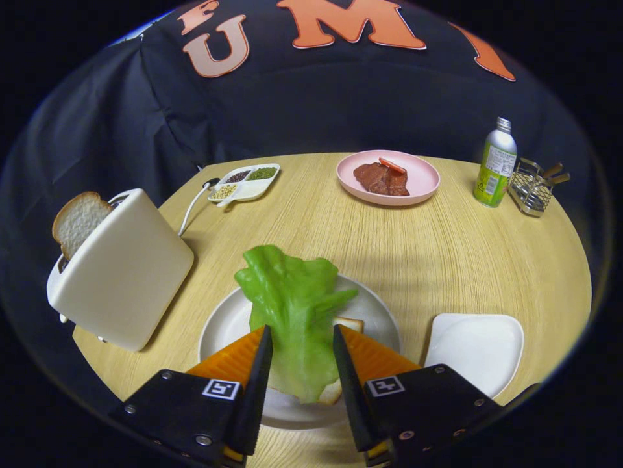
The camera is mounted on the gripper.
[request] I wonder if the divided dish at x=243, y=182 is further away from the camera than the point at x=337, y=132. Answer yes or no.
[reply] No.
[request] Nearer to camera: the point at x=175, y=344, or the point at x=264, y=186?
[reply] In the depth comparison of the point at x=175, y=344 and the point at x=264, y=186, the closer one is the point at x=175, y=344.
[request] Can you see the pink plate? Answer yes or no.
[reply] Yes.
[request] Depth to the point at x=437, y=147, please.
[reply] The camera sees the point at x=437, y=147 at a depth of 47.3 cm.
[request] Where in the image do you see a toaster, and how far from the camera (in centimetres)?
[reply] x=124, y=270, 17.2 cm
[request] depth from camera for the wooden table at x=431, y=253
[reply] The distance between the camera and the wooden table at x=431, y=253 comes out to 25.3 cm.
